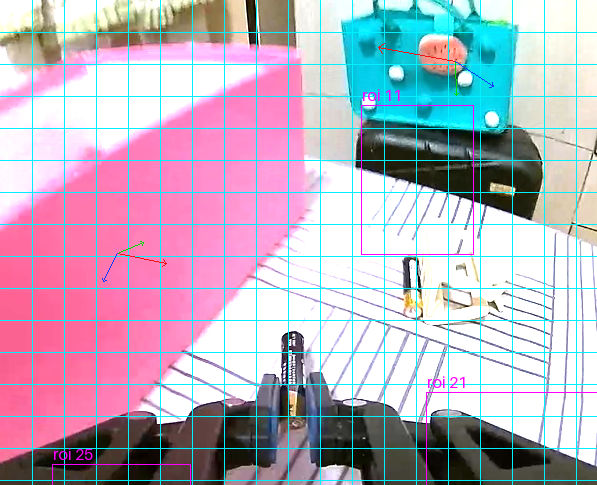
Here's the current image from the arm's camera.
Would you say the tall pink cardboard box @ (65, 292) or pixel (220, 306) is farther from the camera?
In this photo, of the tall pink cardboard box @ (65, 292) and pixel (220, 306), the more distant one is pixel (220, 306).
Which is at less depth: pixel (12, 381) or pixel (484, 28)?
For pixel (12, 381) versus pixel (484, 28), closer to the camera is pixel (12, 381).
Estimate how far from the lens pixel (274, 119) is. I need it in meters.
The distance from the camera to pixel (274, 119) comes out to 0.225 m.
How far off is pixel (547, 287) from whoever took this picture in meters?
The camera sees pixel (547, 287) at a depth of 0.233 m.
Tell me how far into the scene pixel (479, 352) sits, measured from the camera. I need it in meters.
From the viewpoint of this photo, pixel (479, 352) is 0.198 m away.
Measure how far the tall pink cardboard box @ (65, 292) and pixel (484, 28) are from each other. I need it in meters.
Taking depth into account, the tall pink cardboard box @ (65, 292) and pixel (484, 28) are 0.713 m apart.
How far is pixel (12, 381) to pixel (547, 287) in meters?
The straight-line distance between pixel (12, 381) and pixel (547, 287) is 0.275 m.
